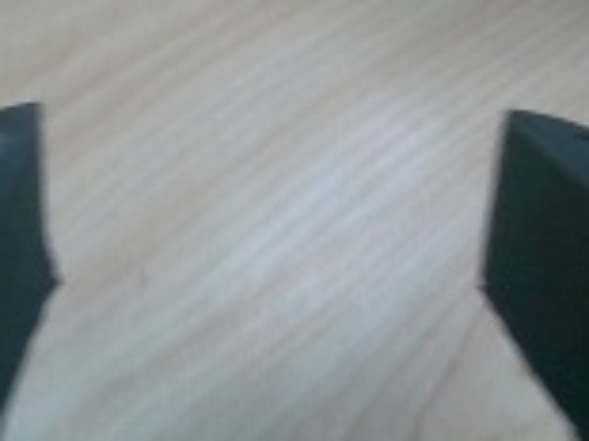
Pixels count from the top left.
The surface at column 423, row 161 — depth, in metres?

0.195 metres

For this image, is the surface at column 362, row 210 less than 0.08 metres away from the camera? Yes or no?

no

